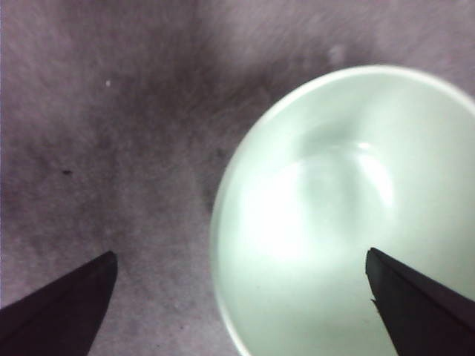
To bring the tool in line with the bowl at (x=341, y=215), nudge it right.
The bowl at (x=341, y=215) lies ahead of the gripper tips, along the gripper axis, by 5.9 centimeters.
